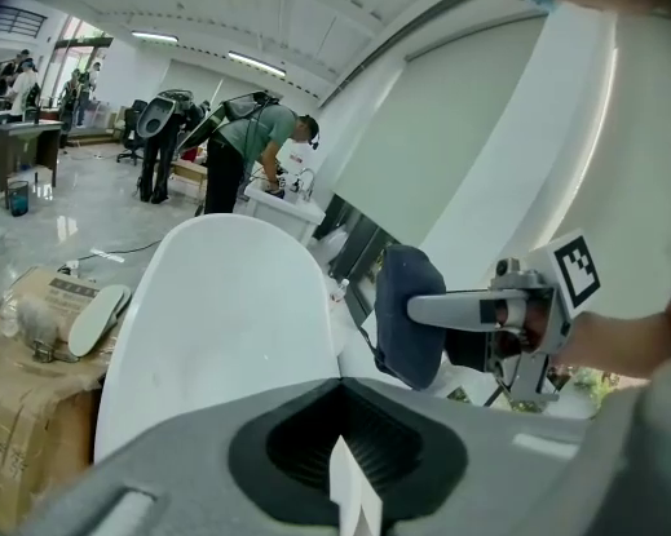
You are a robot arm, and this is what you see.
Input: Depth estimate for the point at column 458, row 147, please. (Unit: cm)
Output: 68.3 cm
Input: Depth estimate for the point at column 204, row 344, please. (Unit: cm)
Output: 82.3 cm
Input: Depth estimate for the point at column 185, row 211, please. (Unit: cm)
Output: 203.9 cm
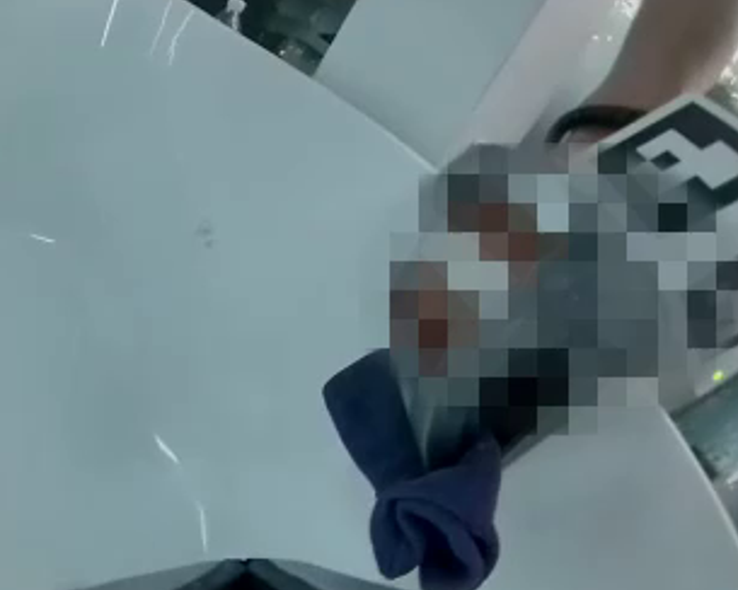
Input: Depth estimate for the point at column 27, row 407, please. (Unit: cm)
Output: 28.4 cm
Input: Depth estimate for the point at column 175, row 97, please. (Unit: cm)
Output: 45.3 cm
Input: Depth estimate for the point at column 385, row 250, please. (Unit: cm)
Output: 33.3 cm
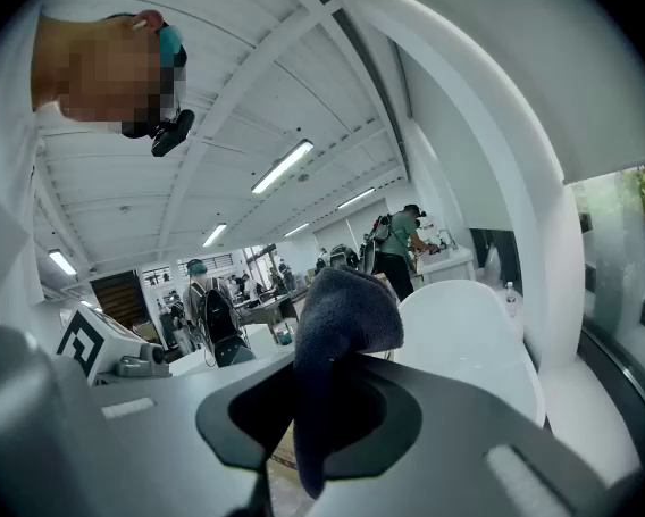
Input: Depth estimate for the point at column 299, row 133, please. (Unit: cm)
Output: 219.7 cm
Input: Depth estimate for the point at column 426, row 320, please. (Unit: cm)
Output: 116.8 cm
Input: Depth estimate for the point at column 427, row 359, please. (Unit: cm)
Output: 106.9 cm
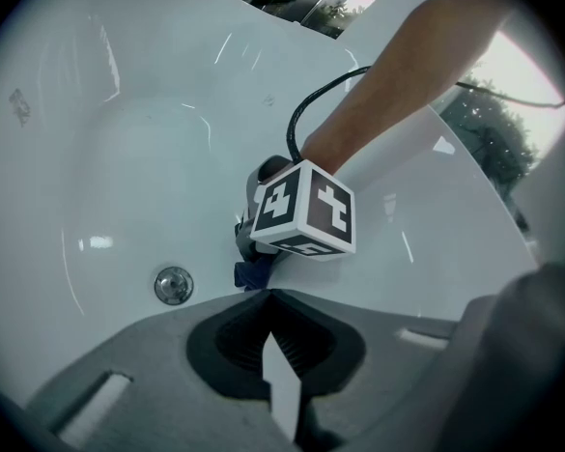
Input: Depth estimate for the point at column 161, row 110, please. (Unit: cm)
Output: 32.6 cm
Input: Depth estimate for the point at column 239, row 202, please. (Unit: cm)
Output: 31.9 cm
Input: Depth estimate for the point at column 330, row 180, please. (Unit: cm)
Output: 12.6 cm
